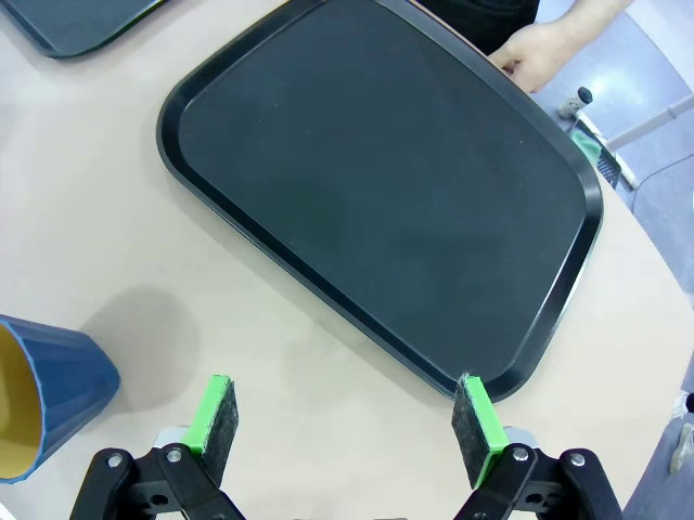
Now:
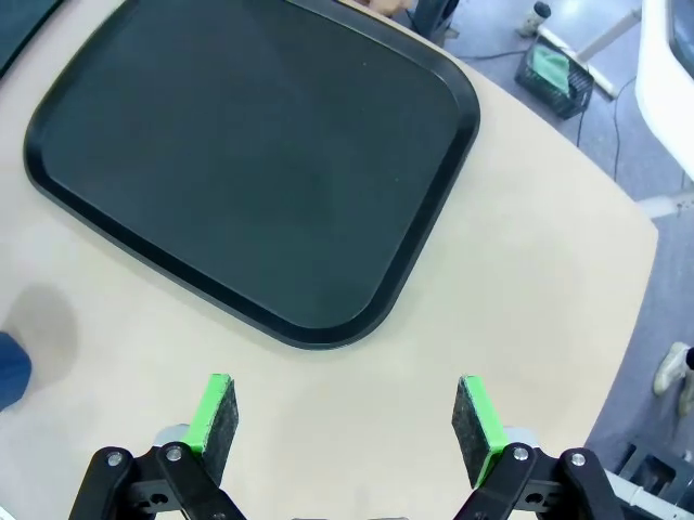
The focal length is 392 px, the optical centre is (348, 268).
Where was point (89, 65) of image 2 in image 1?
[251, 53]
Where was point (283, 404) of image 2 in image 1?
[422, 454]
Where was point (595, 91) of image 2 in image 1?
[620, 180]
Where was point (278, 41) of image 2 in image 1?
[454, 97]
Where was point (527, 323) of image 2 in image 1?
[611, 393]
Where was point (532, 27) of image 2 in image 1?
[572, 110]
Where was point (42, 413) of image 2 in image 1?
[123, 440]
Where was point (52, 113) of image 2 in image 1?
[199, 91]
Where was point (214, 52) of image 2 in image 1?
[395, 88]
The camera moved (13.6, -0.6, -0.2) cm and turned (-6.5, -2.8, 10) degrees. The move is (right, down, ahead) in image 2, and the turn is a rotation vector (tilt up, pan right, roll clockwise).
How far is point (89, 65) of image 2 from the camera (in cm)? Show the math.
Same point in image 1: (251, 53)
Lens distortion: too large to triangulate
Estimated depth ≈ 26.1 cm
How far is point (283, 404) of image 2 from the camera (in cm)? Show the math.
Same point in image 1: (422, 454)
Lens distortion: too large to triangulate
Estimated depth ≈ 27.4 cm
